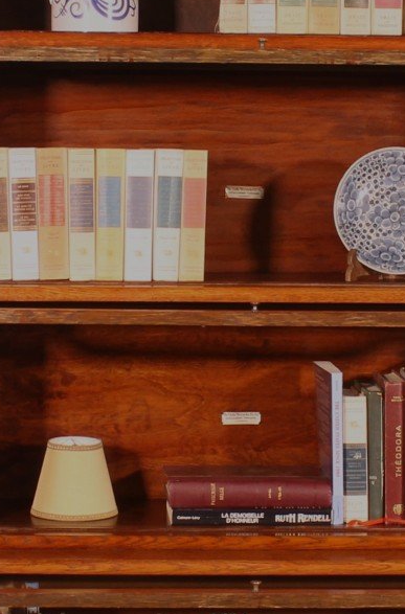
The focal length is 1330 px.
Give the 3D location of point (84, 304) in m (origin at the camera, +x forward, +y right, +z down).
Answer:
(2.37, -0.21, 0.00)

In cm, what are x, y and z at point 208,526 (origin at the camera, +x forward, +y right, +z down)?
(239, 1, 40)

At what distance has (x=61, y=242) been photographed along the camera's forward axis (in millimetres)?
2359

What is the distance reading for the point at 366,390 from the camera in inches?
96.1

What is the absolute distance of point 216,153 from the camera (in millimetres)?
2593

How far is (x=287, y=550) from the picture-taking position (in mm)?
2324

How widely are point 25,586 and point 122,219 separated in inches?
26.0

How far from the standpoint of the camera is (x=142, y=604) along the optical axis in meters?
2.26

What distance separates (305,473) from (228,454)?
0.65ft

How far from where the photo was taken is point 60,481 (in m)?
2.42

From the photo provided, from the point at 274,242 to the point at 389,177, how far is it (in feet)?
0.97

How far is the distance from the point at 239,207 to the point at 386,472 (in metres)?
0.59

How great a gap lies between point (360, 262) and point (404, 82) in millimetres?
400

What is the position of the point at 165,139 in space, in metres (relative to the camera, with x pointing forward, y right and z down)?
(2.59, -0.07, -0.32)

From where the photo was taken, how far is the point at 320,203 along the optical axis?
103 inches

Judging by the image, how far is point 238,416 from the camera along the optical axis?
8.63 feet

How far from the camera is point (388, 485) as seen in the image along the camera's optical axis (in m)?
2.41

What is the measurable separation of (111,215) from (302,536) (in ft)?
2.17
